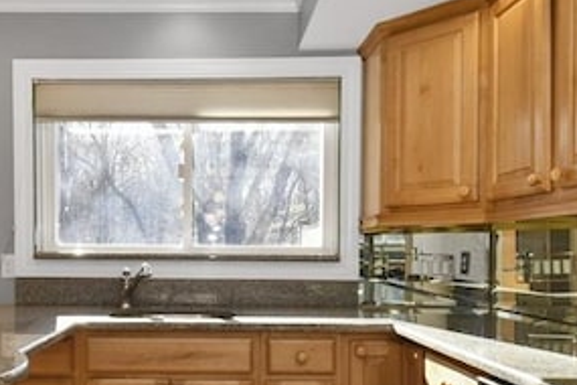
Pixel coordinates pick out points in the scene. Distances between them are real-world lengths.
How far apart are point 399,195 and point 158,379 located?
1.21 m

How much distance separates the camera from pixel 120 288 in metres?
2.66

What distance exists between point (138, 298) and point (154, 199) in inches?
18.9

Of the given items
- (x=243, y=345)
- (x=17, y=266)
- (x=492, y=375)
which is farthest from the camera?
(x=17, y=266)

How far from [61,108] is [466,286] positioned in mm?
1969

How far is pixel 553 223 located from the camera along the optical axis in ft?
7.37

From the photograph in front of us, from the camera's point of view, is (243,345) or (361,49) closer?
(243,345)

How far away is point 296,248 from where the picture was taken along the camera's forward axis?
2.87 m

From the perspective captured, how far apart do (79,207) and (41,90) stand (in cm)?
57

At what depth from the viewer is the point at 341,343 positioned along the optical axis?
2.19 m

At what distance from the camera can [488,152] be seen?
2.34m

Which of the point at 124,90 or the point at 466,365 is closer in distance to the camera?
the point at 466,365

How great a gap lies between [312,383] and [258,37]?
1.59m

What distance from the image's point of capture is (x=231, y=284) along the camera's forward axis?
2756mm

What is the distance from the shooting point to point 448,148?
244cm

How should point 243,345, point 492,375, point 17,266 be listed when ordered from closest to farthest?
point 492,375 < point 243,345 < point 17,266

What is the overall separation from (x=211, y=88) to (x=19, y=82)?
892mm

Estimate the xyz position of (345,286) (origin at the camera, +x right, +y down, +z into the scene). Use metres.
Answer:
(0.25, 0.45, 2.81)

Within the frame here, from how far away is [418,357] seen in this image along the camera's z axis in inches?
80.2

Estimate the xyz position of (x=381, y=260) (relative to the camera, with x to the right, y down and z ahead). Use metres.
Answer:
(0.42, 0.33, 2.85)

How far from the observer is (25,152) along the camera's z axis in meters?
2.67

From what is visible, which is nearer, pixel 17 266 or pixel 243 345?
pixel 243 345

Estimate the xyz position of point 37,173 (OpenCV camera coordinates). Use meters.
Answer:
(-1.19, -0.09, 2.73)
